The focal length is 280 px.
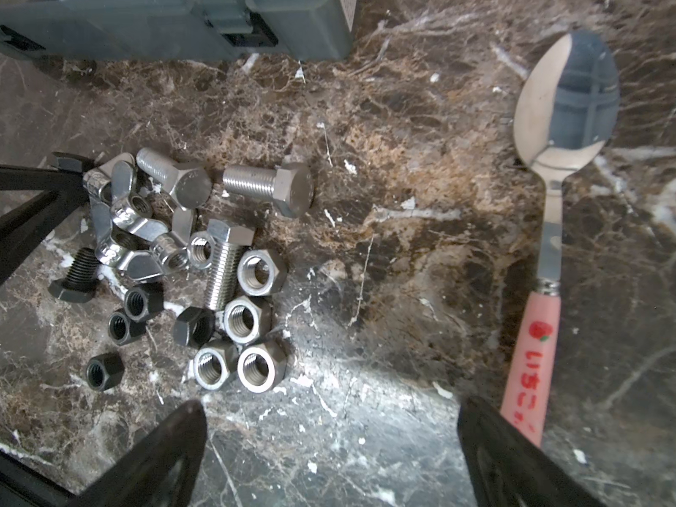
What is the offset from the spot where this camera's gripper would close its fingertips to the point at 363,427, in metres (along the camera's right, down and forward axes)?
(0.015, 0.035, 0.055)

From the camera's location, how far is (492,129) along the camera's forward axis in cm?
13.2

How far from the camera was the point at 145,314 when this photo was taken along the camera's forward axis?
179 mm

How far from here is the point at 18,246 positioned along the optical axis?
6.79 inches

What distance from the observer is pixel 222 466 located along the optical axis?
175 mm

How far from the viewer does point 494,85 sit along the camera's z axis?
0.432ft

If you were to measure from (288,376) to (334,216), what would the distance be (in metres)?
0.089

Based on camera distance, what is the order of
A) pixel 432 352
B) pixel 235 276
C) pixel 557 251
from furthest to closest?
1. pixel 235 276
2. pixel 432 352
3. pixel 557 251

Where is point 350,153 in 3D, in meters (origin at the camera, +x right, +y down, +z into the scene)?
(0.007, -0.050, 0.152)

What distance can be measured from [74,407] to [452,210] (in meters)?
0.296

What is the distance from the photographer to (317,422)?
157 millimetres

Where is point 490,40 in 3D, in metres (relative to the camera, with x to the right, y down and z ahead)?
(0.071, -0.093, 0.132)

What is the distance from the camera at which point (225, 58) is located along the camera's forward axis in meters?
0.171

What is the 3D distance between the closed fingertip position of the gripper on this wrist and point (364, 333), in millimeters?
58

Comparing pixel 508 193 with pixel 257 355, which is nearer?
pixel 508 193

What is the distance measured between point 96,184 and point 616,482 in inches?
12.15

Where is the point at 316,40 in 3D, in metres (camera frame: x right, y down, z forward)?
(-0.011, -0.098, 0.139)

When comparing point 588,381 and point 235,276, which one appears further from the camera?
point 235,276

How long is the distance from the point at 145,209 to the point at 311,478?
18.7 cm

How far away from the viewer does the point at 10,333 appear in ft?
0.785

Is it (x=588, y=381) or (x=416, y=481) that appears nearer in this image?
(x=588, y=381)

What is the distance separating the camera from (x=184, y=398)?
18.4cm

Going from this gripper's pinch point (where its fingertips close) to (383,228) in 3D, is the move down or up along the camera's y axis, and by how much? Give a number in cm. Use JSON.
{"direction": "up", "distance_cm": 6.2}

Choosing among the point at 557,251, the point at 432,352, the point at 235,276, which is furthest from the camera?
the point at 235,276

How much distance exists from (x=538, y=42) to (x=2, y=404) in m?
0.446

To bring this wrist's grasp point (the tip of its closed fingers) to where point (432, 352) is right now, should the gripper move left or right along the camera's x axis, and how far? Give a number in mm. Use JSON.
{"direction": "right", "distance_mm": 48}

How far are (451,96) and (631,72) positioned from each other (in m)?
0.068
